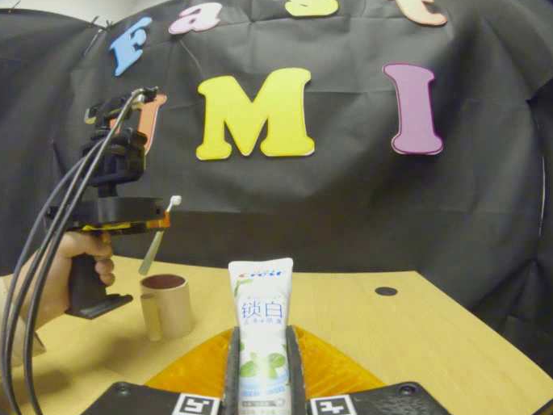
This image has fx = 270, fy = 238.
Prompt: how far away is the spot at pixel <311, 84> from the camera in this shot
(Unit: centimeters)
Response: Roughly 69.6 centimeters from the viewpoint.

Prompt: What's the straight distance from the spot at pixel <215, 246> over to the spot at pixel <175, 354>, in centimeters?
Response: Somewhere around 47.7 centimeters.

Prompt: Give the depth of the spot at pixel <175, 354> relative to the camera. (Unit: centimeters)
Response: 29.3 centimeters.

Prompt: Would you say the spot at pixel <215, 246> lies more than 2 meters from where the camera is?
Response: no

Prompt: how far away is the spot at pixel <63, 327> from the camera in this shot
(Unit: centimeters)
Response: The camera is 28.6 centimeters from the spot at pixel <63, 327>.

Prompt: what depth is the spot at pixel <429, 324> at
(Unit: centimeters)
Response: Close to 35.8 centimeters.

